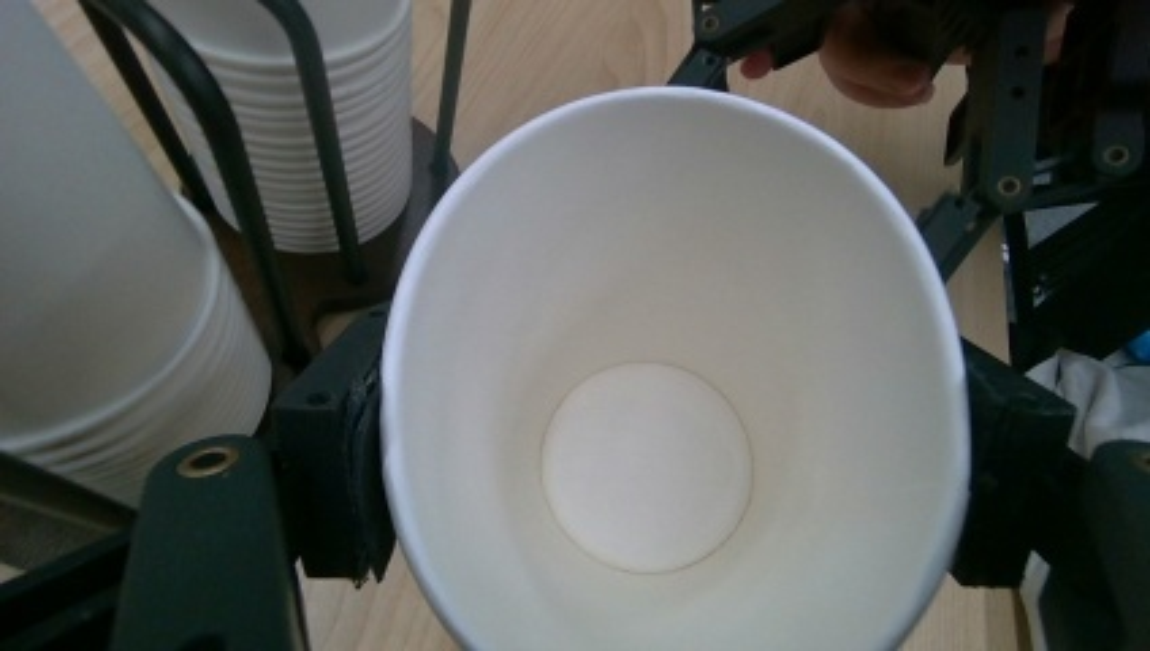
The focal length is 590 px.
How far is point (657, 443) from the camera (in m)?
0.132
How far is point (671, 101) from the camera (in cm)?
7.6
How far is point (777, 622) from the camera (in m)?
0.075
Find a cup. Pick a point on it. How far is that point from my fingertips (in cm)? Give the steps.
Where the fingertips would meet: at (627, 336), depth ≈ 11.2 cm
Cup: at (679, 353), depth ≈ 12.9 cm
Ahead = object depth - fingertip depth = 12.9 - 11.2 = 1.7 cm
Right of the fingertips ≈ 1.3 cm
Down from the fingertips ≈ 0.4 cm
Distance = √(ahead² + right² + down²) = √(1.7² + 1.3² + 0.4²) = 2.2 cm
